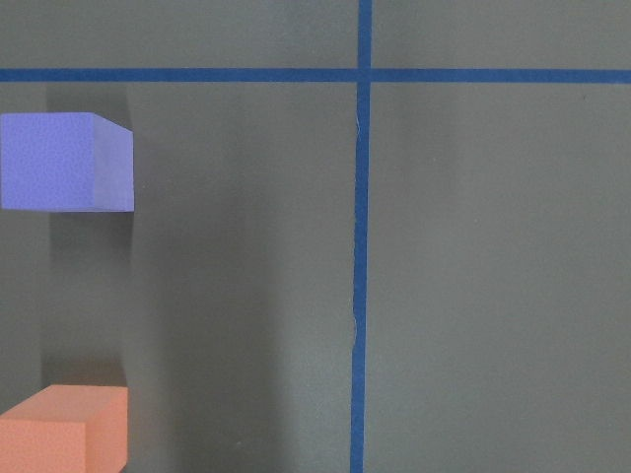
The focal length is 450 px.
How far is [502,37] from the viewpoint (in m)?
0.339

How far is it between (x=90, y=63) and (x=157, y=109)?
0.204 ft

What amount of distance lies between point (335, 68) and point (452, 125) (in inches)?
3.84

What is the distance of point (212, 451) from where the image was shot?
352 mm

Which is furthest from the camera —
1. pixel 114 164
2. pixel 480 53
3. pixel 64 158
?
pixel 480 53

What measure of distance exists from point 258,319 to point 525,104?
25.9 centimetres

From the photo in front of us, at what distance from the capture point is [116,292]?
1.146 feet

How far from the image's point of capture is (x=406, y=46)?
341 mm

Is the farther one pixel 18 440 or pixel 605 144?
pixel 605 144

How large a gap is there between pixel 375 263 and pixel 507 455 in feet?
0.589

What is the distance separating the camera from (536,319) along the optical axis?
34.5cm

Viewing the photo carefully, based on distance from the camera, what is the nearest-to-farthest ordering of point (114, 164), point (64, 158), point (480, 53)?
point (64, 158)
point (114, 164)
point (480, 53)

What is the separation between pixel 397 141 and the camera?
34.3cm

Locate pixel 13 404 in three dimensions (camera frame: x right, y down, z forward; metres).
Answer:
(-0.236, 0.133, 0.353)

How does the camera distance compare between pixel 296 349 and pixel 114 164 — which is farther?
pixel 296 349

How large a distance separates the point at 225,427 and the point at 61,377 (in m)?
0.133

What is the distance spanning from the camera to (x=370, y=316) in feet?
1.139

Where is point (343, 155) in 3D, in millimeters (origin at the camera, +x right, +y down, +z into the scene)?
(21, -60, 344)

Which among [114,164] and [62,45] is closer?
[114,164]

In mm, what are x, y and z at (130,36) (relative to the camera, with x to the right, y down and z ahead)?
(-140, -150, 344)

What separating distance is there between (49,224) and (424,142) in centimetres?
29.3

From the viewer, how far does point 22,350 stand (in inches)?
13.85

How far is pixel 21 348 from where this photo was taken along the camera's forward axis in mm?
352
